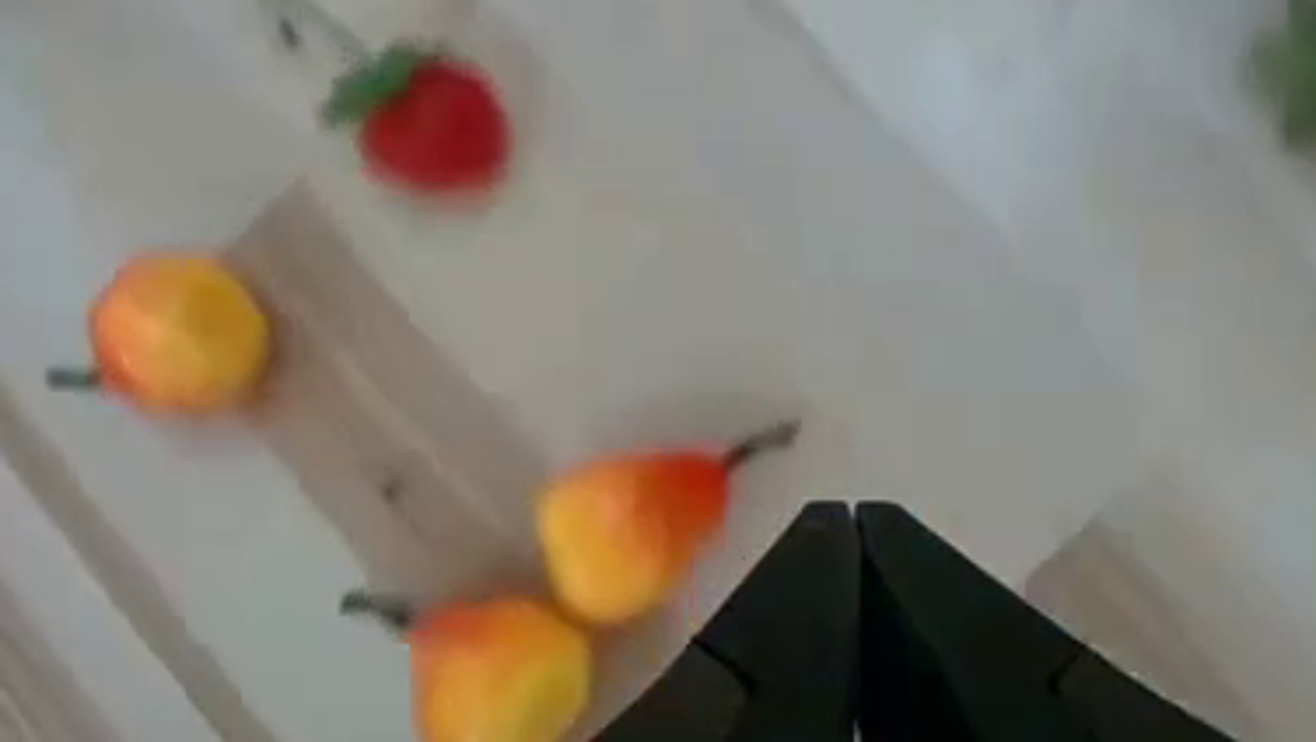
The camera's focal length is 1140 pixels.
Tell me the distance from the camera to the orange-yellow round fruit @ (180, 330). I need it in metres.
0.201 m

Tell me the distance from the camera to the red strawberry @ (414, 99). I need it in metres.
0.210 m

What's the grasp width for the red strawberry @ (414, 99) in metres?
0.030 m

